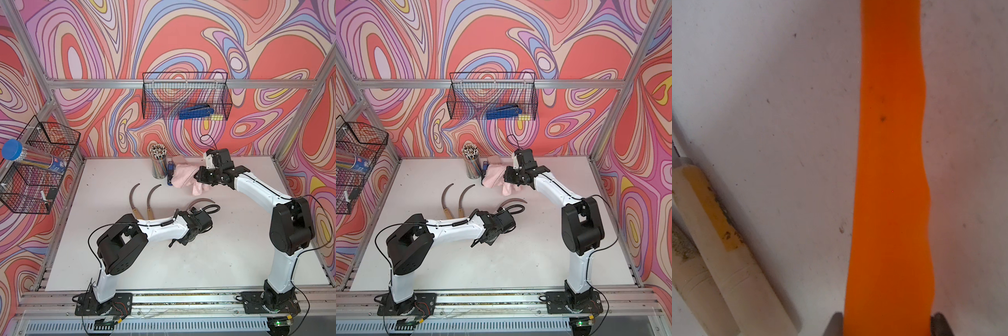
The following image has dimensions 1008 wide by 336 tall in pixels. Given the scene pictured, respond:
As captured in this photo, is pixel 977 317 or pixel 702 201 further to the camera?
pixel 702 201

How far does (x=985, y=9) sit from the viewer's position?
0.276 feet

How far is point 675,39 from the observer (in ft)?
0.644

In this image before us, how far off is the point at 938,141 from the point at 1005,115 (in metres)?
0.025

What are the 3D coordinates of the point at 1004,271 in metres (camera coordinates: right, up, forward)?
(0.062, -0.037, 0.088)

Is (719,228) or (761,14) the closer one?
(761,14)

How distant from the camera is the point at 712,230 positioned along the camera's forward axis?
0.168m

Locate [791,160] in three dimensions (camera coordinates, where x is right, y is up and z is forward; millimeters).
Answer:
(-24, 4, 146)

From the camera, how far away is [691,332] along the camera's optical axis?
245mm

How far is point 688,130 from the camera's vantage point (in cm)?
20.2

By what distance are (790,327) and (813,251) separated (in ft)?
0.146

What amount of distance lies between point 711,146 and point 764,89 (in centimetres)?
6.2

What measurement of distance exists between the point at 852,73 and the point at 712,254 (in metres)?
0.125

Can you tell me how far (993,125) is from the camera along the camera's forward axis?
86 mm

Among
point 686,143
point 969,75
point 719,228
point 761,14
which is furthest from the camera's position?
point 686,143

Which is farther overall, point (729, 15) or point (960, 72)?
point (729, 15)

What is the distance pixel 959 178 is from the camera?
95 mm

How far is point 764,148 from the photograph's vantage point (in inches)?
6.22

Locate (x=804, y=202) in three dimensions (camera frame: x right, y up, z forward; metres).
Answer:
(-0.018, -0.017, 0.144)

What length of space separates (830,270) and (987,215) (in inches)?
3.35

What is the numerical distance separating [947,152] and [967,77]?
2.6 cm

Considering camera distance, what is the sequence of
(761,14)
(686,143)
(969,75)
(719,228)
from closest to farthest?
(969,75) < (761,14) < (719,228) < (686,143)

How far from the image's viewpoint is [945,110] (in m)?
0.095
